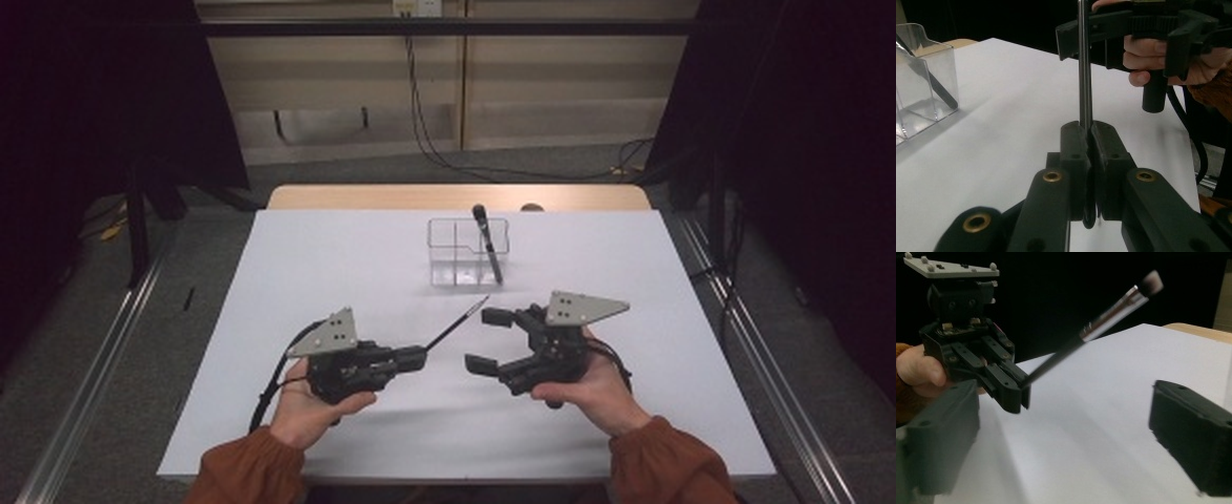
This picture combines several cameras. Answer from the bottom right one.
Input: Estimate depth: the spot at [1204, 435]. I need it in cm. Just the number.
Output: 7
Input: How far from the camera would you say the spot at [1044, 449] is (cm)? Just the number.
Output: 27
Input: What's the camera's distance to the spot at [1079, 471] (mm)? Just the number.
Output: 233
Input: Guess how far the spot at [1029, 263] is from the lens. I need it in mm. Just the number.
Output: 932
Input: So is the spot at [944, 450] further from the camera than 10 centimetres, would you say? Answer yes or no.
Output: no
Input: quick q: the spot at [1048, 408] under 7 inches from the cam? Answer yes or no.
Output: no
